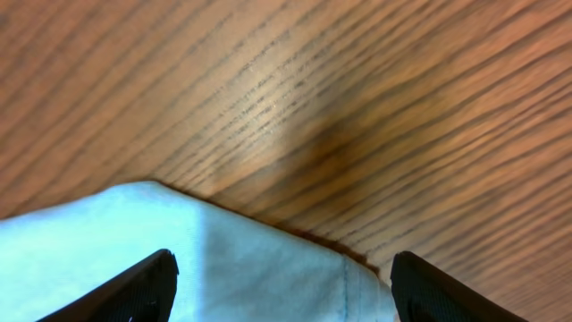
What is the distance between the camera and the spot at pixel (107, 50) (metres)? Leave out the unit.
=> 0.130
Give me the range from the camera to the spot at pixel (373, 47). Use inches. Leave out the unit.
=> 4.8
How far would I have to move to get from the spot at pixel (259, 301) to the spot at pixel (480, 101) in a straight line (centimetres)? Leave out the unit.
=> 13.5
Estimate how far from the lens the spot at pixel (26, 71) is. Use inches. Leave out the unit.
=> 5.3
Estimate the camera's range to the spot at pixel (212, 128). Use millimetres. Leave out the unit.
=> 131
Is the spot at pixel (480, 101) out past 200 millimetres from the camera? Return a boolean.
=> false
